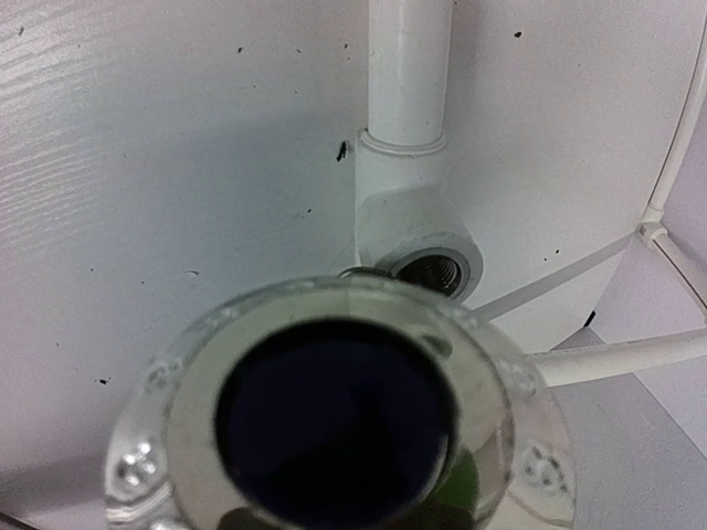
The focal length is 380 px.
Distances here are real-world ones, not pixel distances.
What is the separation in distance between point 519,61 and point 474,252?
0.349 ft

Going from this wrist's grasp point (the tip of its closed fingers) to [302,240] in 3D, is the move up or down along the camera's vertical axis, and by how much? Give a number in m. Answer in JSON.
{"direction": "up", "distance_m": 0.062}

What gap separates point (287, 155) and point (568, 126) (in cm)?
17.0

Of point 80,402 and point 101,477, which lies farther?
point 101,477

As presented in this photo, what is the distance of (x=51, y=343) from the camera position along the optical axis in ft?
0.411

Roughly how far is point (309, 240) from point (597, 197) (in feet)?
0.804

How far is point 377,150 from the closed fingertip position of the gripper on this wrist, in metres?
0.091

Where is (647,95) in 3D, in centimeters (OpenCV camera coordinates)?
(23.8, -13.5, 21.2)

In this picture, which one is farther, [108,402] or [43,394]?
[108,402]

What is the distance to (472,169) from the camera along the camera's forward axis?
17.6cm

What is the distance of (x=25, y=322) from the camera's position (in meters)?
0.114

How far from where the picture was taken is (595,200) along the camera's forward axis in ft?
0.860

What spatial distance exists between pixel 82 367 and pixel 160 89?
12.5cm

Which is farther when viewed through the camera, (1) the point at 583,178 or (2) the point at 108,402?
(1) the point at 583,178

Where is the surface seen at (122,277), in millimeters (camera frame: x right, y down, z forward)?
(-84, 4, 126)

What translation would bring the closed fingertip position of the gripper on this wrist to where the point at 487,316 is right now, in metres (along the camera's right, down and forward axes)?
(0.110, -0.012, 0.189)

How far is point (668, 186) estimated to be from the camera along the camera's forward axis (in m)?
0.326

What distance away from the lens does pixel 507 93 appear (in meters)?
0.155

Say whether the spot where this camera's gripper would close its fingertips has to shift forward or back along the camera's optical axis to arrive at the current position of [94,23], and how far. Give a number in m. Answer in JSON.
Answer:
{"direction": "back", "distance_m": 0.021}

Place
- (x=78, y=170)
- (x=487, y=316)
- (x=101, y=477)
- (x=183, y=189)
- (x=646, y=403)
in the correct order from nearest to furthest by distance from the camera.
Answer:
(x=78, y=170)
(x=183, y=189)
(x=101, y=477)
(x=487, y=316)
(x=646, y=403)

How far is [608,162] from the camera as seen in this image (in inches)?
9.38

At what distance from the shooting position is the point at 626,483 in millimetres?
331

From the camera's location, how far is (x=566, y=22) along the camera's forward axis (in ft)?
0.462

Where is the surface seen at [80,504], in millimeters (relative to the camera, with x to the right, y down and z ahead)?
(-209, 187, 208)

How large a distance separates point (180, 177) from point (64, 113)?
1.75 inches

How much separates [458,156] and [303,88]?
0.274 ft

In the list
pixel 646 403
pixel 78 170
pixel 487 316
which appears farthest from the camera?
pixel 646 403
